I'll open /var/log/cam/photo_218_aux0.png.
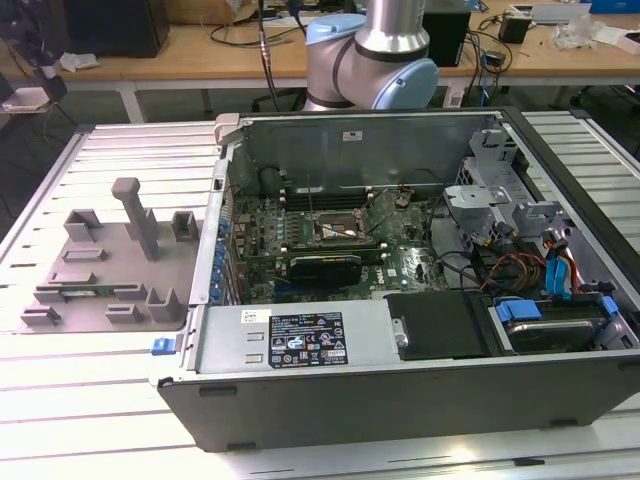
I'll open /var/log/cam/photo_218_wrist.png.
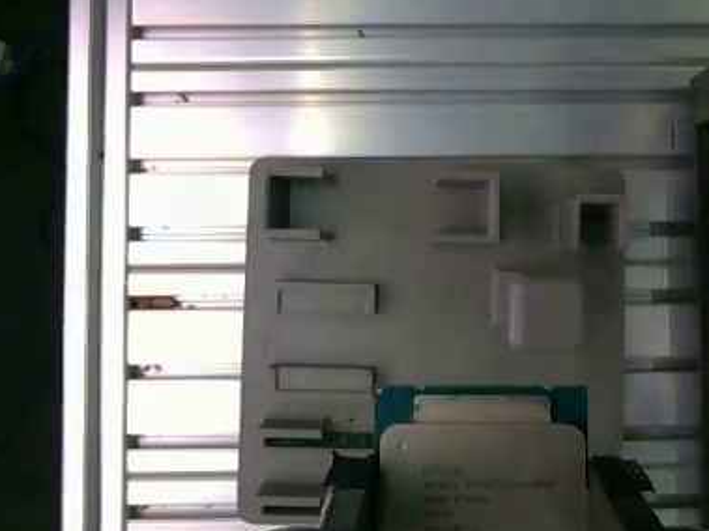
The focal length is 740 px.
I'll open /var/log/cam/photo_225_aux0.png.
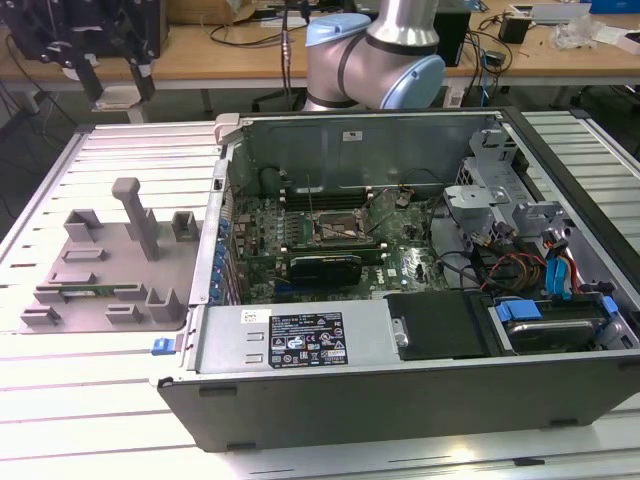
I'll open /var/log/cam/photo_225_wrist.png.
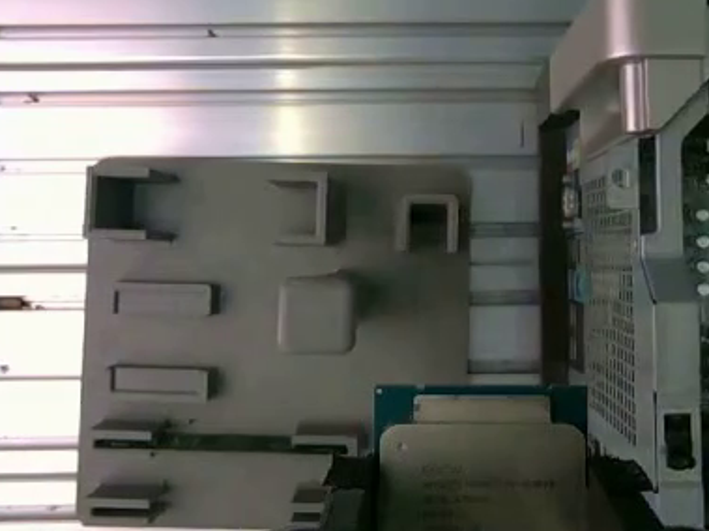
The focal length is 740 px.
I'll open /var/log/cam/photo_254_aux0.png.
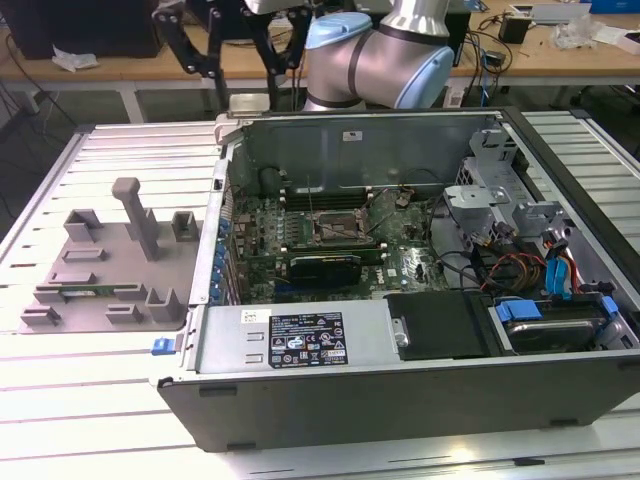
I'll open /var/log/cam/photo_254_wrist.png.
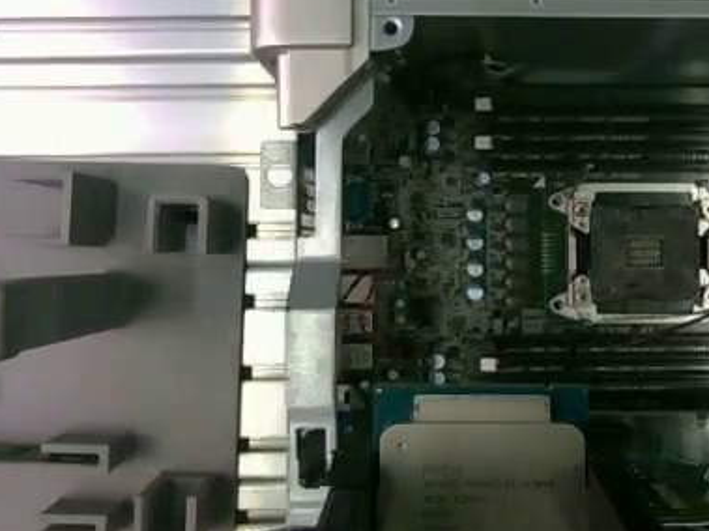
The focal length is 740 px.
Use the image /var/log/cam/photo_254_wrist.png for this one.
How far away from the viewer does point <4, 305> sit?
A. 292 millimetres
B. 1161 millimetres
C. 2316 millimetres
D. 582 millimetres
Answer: A
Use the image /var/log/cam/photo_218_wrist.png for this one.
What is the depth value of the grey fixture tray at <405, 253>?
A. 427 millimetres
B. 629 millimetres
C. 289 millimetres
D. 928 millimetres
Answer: A
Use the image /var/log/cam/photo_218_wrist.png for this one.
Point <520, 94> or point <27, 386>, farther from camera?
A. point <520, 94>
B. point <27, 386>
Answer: B
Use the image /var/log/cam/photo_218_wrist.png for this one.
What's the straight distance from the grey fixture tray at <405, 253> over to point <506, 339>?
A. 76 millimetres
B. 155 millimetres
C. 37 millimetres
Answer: A
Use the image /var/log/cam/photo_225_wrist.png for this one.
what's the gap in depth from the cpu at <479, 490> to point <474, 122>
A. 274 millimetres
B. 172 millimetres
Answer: A
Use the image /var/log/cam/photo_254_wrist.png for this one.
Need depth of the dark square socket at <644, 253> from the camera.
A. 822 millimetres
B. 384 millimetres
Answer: B
